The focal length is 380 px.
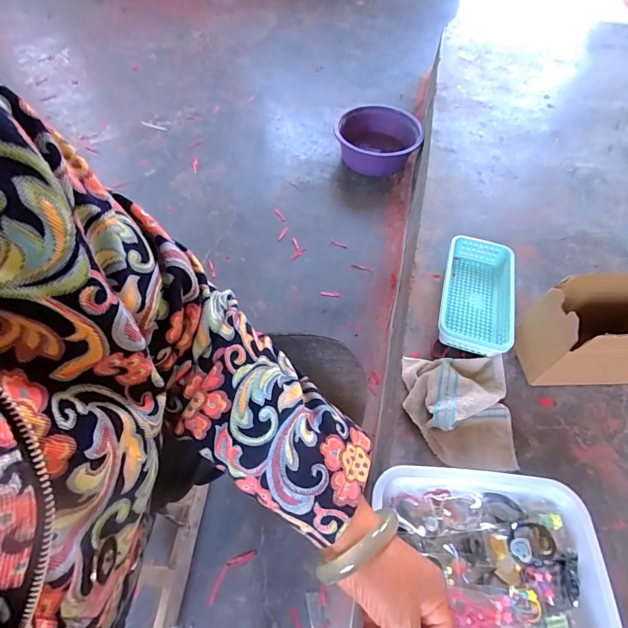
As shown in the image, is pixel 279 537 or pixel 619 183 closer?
pixel 279 537

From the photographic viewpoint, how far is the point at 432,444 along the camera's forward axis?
62.1cm

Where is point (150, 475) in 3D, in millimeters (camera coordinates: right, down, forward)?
(-112, 110, 260)

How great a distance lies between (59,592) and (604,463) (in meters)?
0.737

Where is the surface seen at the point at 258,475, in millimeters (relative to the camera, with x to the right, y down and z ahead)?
(-42, 125, 293)

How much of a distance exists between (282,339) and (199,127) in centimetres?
138.7

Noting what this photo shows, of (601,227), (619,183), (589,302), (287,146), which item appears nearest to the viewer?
(589,302)

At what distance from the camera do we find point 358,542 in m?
0.277

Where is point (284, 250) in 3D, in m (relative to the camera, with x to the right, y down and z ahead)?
(-0.086, -0.183, 1.099)

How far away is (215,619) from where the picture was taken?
2.088ft

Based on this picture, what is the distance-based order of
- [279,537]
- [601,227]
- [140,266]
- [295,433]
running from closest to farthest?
[140,266]
[295,433]
[279,537]
[601,227]

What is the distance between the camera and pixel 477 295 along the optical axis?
0.777 meters

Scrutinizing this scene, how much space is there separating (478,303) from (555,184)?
0.478 metres

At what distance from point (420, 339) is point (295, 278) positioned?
425mm

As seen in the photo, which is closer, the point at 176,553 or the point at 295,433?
the point at 295,433

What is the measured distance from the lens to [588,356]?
1.919ft

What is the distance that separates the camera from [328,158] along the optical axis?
4.364 feet

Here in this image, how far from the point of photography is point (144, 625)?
2.077ft

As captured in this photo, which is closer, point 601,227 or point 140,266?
point 140,266

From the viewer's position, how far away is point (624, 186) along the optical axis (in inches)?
39.20

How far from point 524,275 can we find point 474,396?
336 mm

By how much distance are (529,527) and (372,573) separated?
0.364 m

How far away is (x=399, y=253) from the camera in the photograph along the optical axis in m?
1.128
